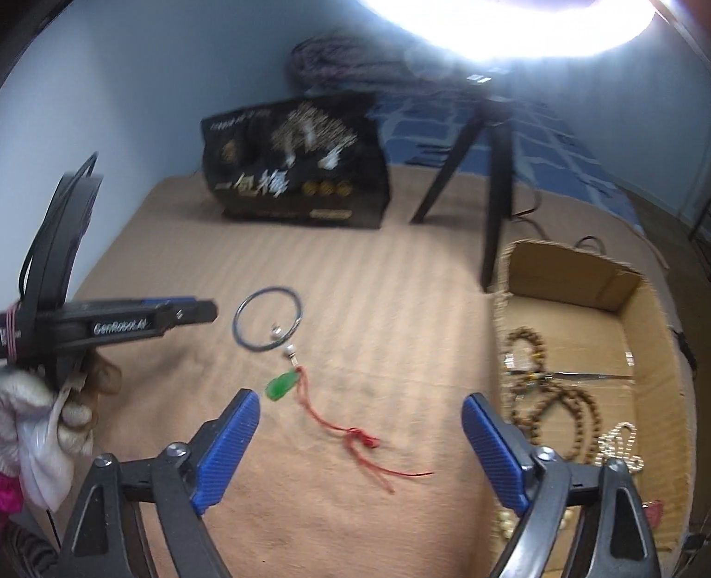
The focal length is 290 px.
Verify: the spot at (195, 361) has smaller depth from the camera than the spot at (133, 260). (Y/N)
Y.
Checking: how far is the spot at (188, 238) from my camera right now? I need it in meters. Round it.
Approximately 0.37 m.
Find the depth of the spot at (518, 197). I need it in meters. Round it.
Approximately 0.34 m.
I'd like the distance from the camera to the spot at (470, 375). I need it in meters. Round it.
Approximately 0.20 m.
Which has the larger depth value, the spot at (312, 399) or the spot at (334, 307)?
The spot at (334, 307).
